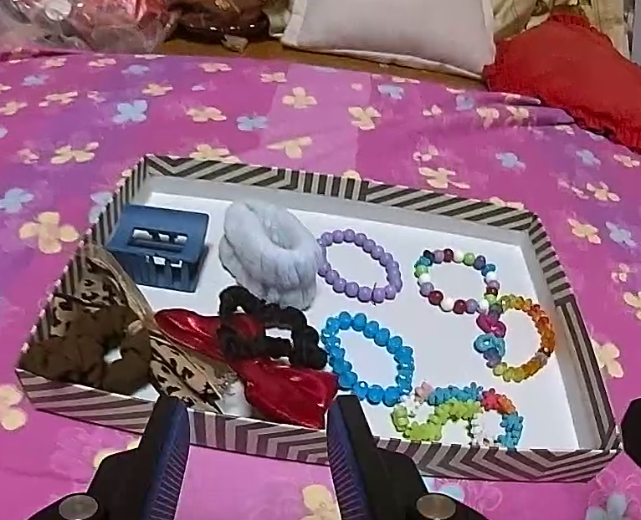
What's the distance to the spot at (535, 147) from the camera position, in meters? 0.609 meters.
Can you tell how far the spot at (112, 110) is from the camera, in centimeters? 53.2 centimeters.
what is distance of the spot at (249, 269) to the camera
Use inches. 12.4 inches.
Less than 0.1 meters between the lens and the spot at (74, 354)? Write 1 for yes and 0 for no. 0
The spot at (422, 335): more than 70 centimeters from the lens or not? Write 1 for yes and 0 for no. 0
